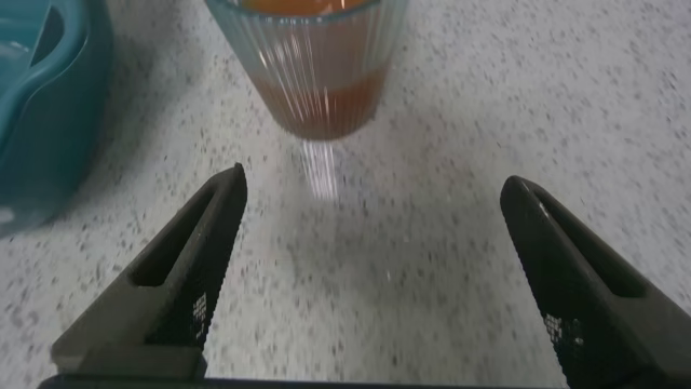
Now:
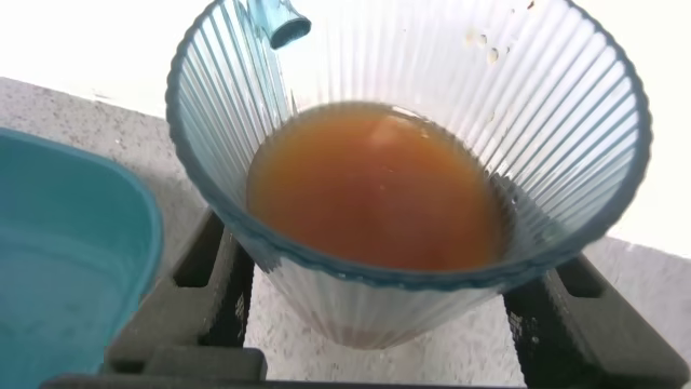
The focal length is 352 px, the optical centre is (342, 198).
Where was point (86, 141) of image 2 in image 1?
out of view
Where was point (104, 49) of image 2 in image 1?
out of view
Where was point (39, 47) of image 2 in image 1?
out of view
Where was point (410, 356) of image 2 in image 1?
[429, 62]
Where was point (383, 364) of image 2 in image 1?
[397, 74]
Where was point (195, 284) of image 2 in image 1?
on the gripper
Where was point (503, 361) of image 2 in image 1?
[547, 54]
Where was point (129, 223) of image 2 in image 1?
out of view
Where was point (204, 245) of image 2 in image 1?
on the gripper
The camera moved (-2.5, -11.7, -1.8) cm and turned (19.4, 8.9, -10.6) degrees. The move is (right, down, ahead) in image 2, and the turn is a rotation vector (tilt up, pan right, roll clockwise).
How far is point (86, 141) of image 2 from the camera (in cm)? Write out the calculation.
In image 1: out of view, so can't triangulate
Estimated depth ≈ 30.5 cm
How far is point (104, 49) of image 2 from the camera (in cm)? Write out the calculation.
In image 1: out of view, so can't triangulate
Estimated depth ≈ 28.7 cm
